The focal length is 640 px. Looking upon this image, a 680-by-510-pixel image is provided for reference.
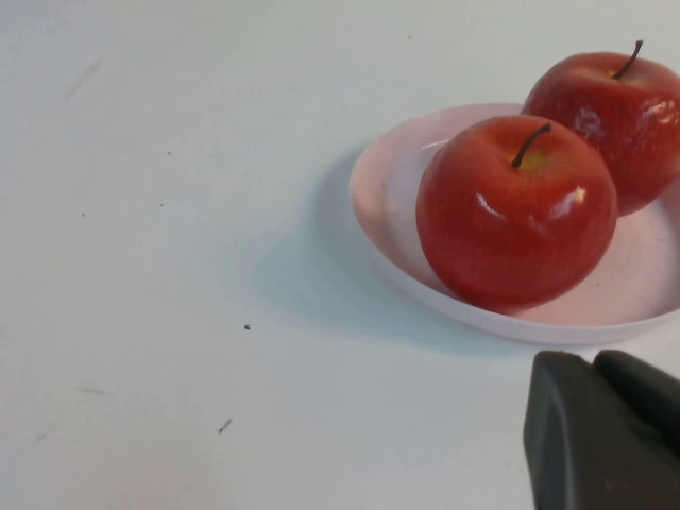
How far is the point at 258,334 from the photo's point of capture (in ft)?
0.900

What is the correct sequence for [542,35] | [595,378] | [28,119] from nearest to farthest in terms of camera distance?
1. [595,378]
2. [28,119]
3. [542,35]

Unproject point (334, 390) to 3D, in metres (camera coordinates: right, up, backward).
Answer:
(-0.001, -0.050, -0.253)

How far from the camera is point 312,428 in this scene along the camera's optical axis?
0.789ft

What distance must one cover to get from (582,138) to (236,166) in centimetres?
18.6

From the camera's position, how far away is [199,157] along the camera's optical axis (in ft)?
1.228

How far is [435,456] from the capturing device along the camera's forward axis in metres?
0.232

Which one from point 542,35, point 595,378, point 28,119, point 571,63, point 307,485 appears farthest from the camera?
point 542,35

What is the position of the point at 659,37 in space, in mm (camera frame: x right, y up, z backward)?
(252, 177, -504)

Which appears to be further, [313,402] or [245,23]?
[245,23]

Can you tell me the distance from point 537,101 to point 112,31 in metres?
0.351

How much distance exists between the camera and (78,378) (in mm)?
257

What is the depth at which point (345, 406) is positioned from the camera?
248 mm

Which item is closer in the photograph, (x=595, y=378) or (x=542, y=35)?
(x=595, y=378)

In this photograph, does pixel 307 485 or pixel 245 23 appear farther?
pixel 245 23

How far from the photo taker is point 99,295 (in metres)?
0.291

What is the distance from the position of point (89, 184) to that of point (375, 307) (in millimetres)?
178

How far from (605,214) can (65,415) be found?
0.711 ft

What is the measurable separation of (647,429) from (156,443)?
190mm

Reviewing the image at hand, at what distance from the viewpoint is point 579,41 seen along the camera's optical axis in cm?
49.5

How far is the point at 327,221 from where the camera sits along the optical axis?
33.1cm

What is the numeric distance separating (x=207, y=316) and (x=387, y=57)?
27.5cm

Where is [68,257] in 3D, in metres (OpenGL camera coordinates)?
(-0.128, 0.003, -0.310)
